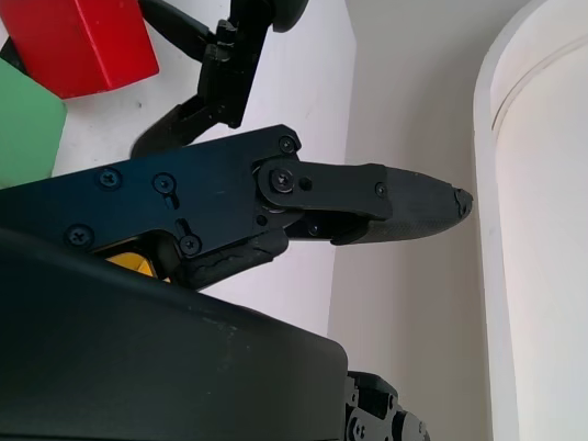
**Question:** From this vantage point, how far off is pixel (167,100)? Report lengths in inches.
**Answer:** 13.4 in

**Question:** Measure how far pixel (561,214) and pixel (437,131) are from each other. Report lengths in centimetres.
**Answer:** 30.5 cm

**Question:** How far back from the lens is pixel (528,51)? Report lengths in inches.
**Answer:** 35.9 in

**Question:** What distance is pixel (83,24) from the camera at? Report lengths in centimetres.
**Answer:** 21.2 cm

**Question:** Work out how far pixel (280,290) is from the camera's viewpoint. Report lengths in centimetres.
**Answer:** 54.4 cm

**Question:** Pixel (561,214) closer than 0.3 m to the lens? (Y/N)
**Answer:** N

